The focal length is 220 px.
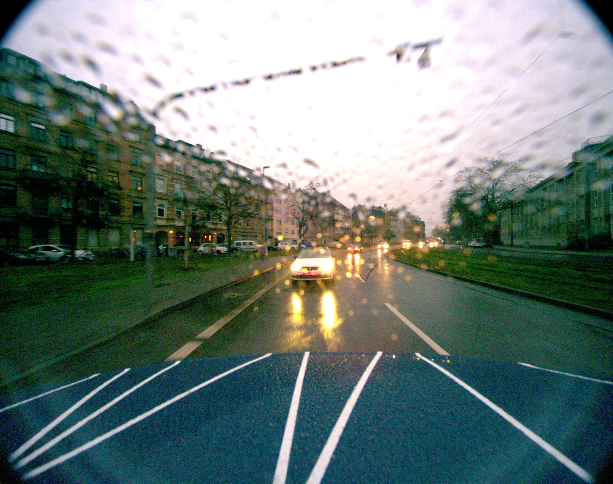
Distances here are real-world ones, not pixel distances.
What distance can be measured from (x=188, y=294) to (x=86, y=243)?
92.6 feet

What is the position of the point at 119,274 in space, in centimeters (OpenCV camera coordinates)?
(-992, 159, 1135)

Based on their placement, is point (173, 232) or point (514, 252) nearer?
point (514, 252)

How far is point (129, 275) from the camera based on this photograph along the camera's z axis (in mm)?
10931

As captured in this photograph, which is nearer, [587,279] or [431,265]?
[587,279]

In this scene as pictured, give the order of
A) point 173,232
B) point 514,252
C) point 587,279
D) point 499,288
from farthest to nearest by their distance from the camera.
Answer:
1. point 173,232
2. point 514,252
3. point 587,279
4. point 499,288

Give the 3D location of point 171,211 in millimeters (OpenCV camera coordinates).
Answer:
(-20934, -5003, 33075)

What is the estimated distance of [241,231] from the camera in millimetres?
44761

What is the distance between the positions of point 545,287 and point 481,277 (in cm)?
202

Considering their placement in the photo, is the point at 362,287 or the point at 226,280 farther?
the point at 226,280

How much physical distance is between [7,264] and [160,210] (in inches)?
959

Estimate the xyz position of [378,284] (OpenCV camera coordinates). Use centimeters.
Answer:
(279, 158, 848)

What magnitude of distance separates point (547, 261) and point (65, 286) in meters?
25.6

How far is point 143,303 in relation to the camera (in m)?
5.35

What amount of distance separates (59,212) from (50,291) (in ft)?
79.1

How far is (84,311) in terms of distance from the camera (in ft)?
17.4

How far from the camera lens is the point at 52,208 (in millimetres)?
22328

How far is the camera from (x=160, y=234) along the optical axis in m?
34.1

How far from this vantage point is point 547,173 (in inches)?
1375

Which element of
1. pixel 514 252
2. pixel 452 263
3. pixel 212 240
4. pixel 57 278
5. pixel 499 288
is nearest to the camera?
pixel 499 288

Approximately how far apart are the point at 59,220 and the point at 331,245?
4571 cm

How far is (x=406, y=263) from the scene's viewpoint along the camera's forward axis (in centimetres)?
1486

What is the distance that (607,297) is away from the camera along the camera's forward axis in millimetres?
5539
